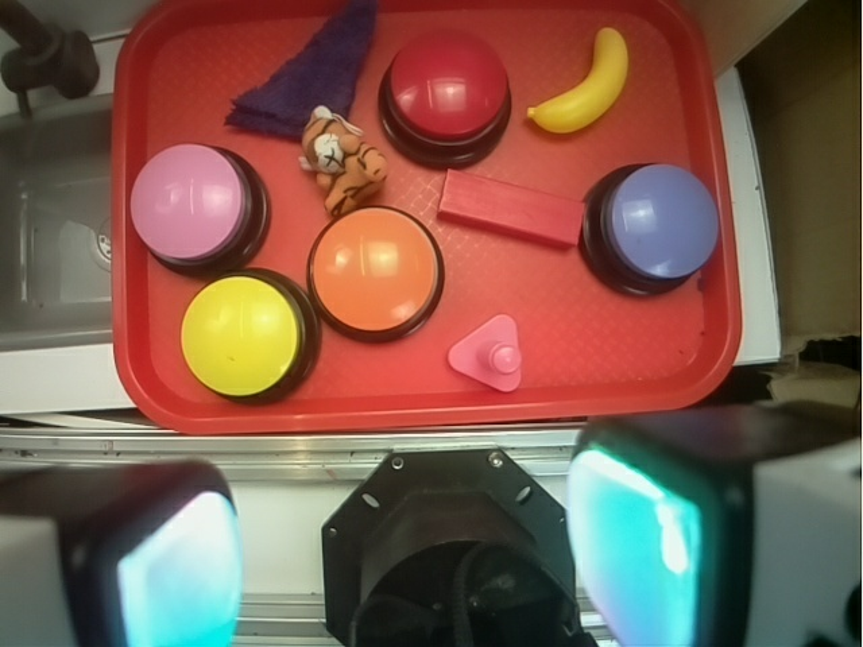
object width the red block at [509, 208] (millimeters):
32
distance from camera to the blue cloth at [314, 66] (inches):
11.4
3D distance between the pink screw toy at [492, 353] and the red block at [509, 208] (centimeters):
9.4
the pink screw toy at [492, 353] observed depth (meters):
0.279
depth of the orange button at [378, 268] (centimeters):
26.5
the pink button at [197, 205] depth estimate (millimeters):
269
